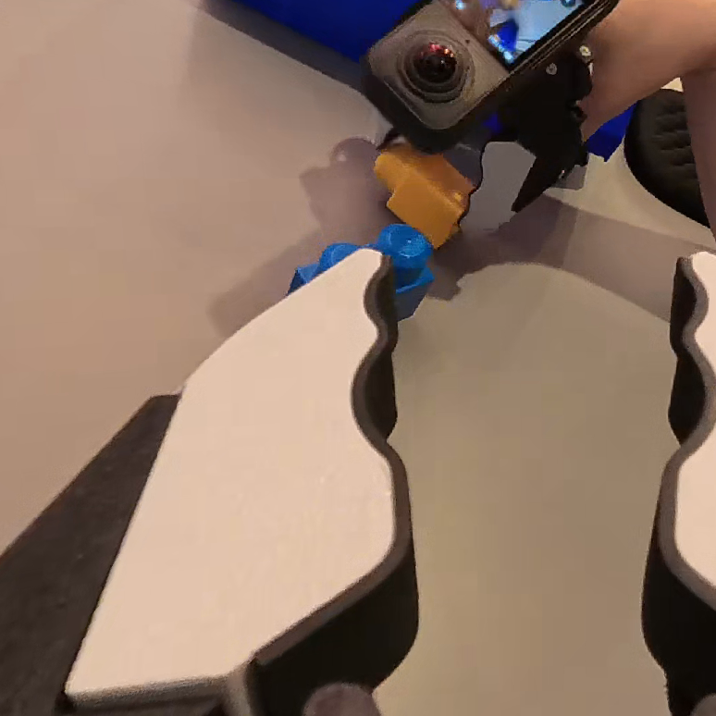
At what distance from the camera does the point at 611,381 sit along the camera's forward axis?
42.5 centimetres

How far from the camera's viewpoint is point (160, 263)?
396 mm

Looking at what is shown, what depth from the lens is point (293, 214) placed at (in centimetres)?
43.0

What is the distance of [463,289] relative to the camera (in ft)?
1.418

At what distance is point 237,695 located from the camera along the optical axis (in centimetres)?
6.8

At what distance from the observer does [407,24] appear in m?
0.267

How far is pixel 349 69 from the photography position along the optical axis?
0.494m

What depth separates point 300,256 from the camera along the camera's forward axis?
41.8 centimetres

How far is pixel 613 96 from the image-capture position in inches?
13.76
